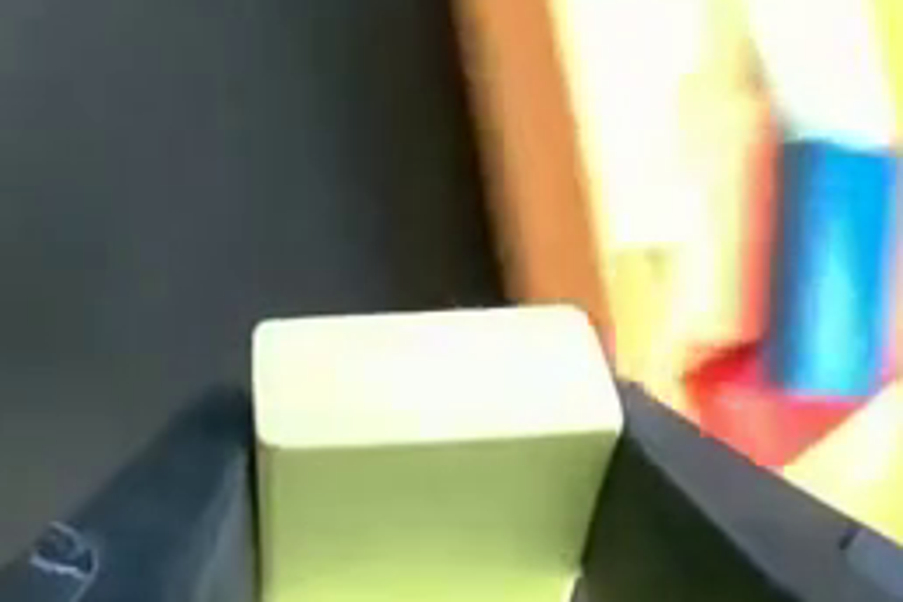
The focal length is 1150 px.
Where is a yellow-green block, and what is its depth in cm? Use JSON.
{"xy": [442, 414], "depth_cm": 8.8}
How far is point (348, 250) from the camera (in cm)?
23.8
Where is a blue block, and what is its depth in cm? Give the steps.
Pixel: (838, 250)
Opposite edges: (827, 398), (843, 146)
Apparent span = sqrt((843 - 827)^2 + (398 - 146)^2) = 253 px
Real span ≈ 6.1 cm
Depth = focal length * real span / apparent span = 1150 * 6.1 / 253 = 27.7 cm
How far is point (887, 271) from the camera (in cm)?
28.2
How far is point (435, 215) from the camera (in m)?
0.247
